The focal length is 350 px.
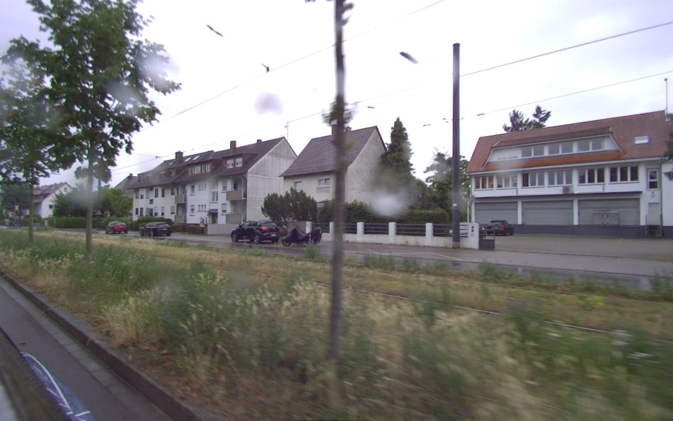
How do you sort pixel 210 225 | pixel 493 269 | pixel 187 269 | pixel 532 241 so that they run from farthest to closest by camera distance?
pixel 210 225 > pixel 532 241 > pixel 187 269 > pixel 493 269

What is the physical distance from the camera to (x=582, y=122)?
40338mm

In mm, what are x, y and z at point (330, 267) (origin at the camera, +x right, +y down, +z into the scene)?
(-46, 1876, 11535)

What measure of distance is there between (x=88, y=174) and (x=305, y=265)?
22.7ft

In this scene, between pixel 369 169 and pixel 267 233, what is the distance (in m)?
13.6

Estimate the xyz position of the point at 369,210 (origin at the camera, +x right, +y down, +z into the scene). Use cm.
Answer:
(264, 9, 2431)

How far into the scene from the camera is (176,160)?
57595 mm

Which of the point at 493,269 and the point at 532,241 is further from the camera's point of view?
the point at 532,241

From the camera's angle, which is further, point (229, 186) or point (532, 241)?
point (229, 186)

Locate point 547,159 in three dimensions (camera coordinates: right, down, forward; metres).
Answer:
(23.87, -5.33, 38.64)

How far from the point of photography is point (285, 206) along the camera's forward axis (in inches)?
1116

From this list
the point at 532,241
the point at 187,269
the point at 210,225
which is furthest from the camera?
the point at 210,225

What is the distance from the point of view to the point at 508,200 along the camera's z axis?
135 ft

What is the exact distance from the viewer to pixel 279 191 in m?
44.4

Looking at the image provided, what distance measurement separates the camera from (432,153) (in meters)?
21.5

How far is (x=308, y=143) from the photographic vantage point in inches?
1574

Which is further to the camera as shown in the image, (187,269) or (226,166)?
(226,166)

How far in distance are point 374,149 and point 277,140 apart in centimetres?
1606

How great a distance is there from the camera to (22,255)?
355 inches

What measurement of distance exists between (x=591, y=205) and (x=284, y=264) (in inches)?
1469

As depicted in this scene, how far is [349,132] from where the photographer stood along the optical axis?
2.87m

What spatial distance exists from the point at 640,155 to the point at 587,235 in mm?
8674

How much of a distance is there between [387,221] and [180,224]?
118 ft
